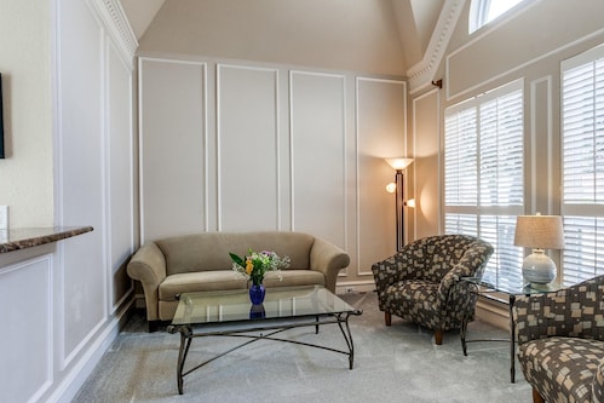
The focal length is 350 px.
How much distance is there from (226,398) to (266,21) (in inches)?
145

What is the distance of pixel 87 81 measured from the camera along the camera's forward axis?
2.40m

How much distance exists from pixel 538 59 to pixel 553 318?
6.73 ft

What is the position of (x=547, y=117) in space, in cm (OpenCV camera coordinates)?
(192, -66, 273)

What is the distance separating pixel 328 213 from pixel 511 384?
8.63ft

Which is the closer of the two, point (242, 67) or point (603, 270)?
point (603, 270)

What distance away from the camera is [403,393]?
2159mm

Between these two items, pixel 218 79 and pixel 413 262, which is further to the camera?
pixel 218 79

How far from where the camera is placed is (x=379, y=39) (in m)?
4.32

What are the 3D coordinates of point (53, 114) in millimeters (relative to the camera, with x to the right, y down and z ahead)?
(-1289, -454, 1835)

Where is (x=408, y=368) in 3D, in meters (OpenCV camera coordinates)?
(0.74, 1.16, 2.48)

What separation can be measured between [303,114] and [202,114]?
1.20 metres

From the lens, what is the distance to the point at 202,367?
254cm

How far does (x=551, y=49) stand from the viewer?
106 inches

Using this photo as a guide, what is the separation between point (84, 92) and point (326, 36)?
2.81m

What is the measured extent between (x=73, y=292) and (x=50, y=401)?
58 cm

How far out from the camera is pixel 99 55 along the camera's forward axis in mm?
2659

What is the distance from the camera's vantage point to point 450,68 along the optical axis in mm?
3817

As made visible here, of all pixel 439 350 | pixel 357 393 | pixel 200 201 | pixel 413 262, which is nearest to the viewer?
pixel 357 393

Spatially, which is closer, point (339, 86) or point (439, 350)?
point (439, 350)

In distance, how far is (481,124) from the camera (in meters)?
3.41

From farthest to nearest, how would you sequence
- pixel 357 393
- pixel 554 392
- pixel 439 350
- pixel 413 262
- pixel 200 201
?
pixel 200 201 > pixel 413 262 > pixel 439 350 > pixel 357 393 > pixel 554 392

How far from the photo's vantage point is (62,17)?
77.2 inches
